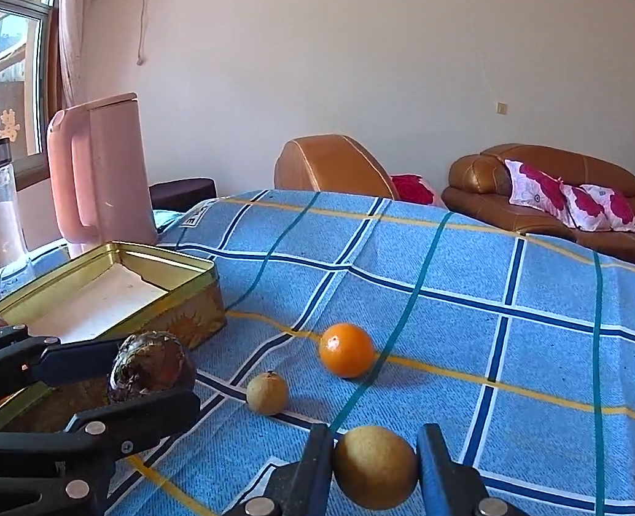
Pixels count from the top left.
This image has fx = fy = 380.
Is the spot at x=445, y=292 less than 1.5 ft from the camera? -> yes
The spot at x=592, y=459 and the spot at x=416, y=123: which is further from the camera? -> the spot at x=416, y=123
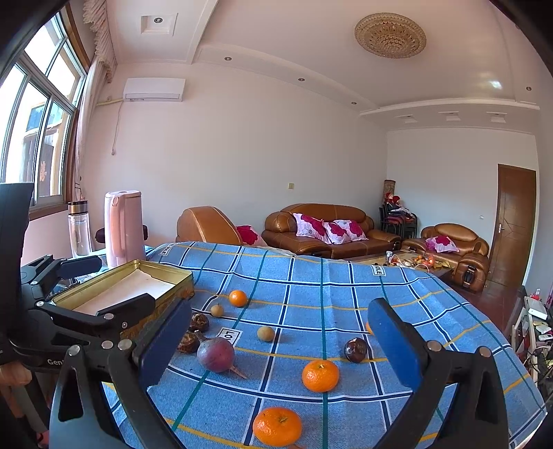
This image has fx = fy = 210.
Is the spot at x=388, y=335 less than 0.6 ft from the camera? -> yes
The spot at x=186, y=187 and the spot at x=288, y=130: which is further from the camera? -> the spot at x=288, y=130
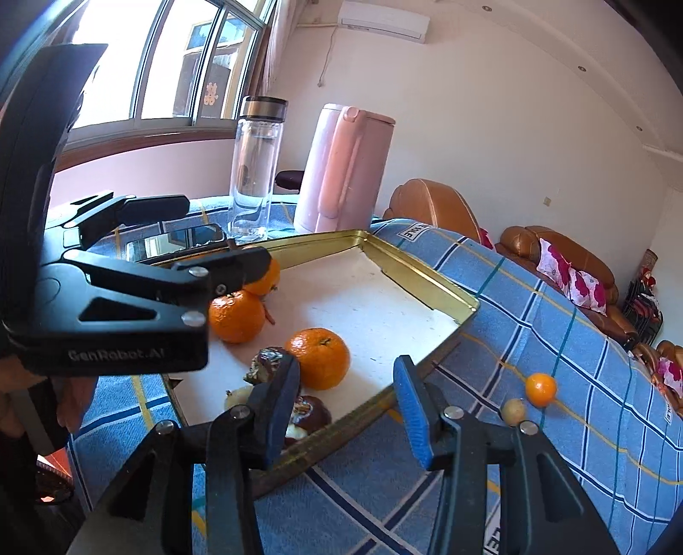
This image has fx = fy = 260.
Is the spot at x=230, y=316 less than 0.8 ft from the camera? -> yes
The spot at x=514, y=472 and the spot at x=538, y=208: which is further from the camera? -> the spot at x=538, y=208
